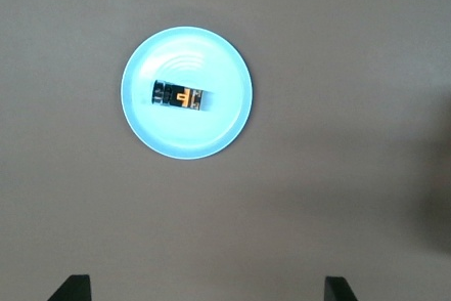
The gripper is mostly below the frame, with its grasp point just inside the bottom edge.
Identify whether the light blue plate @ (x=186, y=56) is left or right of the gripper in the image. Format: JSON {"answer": "left"}
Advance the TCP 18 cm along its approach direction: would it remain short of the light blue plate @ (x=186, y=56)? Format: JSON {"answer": true}
